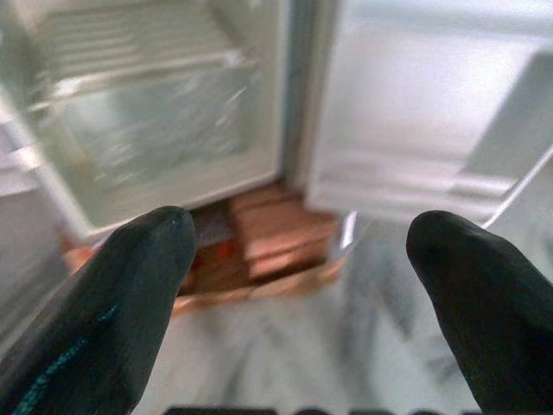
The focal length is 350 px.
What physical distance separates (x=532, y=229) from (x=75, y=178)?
3.843 ft

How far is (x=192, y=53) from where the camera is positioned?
1.910 feet

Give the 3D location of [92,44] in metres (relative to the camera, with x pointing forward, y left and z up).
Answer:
(0.576, 0.306, 0.267)

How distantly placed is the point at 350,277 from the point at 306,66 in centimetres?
54.4

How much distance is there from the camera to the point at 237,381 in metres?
0.72

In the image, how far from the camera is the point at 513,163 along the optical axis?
0.55 meters

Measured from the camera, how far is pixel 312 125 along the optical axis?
543mm

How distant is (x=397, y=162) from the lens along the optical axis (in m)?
0.62

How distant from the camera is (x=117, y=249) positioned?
0.07 metres

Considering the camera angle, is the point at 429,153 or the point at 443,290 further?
the point at 429,153

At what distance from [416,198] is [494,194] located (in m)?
0.12

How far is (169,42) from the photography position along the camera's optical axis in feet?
1.96

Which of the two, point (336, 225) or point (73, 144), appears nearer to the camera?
point (73, 144)

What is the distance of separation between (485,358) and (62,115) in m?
0.63

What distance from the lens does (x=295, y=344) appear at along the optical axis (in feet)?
2.56

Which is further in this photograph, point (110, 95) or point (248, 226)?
point (248, 226)

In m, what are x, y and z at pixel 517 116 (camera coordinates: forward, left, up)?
(0.524, -0.364, 0.136)

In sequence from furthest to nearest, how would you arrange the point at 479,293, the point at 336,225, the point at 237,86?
the point at 336,225
the point at 237,86
the point at 479,293

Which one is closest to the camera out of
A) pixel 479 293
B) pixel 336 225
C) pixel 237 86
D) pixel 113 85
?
pixel 479 293

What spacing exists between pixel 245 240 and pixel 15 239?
2.062 ft

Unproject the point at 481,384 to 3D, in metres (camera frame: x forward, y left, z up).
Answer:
(0.071, -0.042, -0.036)

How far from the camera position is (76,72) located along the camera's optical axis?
1.723 feet

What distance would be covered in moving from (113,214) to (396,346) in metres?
0.66
